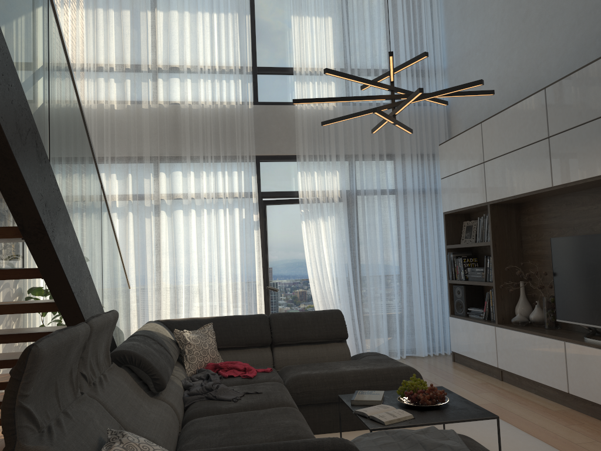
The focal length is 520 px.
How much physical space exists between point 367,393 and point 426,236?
11.6ft

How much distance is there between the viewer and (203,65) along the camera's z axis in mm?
6047

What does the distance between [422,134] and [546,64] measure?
1982 millimetres

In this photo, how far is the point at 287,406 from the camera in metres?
2.92

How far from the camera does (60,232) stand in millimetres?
2280

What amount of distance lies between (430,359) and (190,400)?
3.71 meters

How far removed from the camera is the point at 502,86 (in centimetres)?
532

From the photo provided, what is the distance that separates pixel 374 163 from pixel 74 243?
4.33 meters

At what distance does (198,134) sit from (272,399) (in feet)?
12.2

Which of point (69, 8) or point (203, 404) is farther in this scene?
point (69, 8)

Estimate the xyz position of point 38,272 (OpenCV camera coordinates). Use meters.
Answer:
(-1.21, 0.22, 2.41)

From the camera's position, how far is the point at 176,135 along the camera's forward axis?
6068 mm

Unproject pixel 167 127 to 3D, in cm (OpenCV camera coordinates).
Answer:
(-151, -111, 591)

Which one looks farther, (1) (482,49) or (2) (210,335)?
(1) (482,49)

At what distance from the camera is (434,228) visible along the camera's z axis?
6326 mm

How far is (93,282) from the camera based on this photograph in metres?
2.86

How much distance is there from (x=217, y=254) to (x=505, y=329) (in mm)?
3095

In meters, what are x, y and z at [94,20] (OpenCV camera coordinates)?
(-2.31, -2.29, 5.84)

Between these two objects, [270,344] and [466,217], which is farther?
[466,217]

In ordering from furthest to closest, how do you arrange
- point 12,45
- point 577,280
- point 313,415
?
1. point 577,280
2. point 313,415
3. point 12,45

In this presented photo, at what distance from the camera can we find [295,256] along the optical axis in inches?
254

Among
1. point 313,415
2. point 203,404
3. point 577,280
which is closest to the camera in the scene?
point 203,404

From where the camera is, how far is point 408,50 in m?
6.48
